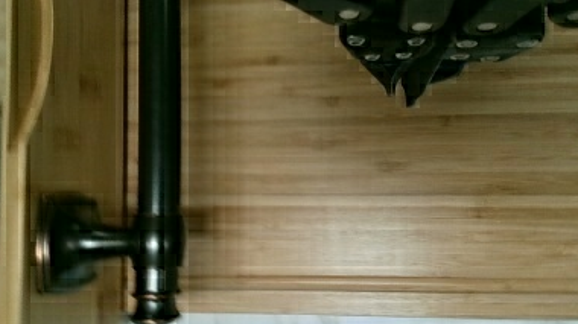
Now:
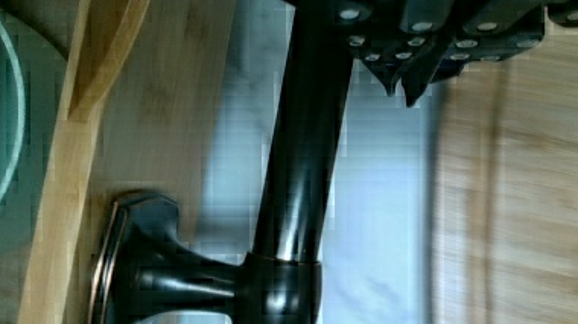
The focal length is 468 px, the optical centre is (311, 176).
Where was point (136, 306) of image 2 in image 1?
moved
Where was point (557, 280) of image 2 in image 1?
hidden
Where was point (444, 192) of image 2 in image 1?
hidden
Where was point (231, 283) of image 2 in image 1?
moved
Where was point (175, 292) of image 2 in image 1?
moved
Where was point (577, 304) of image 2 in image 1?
hidden
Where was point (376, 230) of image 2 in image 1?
hidden
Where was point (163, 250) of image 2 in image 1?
moved
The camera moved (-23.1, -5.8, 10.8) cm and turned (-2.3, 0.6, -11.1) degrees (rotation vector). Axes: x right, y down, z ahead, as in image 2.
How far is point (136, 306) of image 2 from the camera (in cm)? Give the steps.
Same point in image 1: it moved, so can't triangulate
Depth by eye ≈ 12.6 cm
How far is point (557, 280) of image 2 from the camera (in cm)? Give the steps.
Same point in image 1: hidden, so can't triangulate
Depth by eye ≈ 21.4 cm
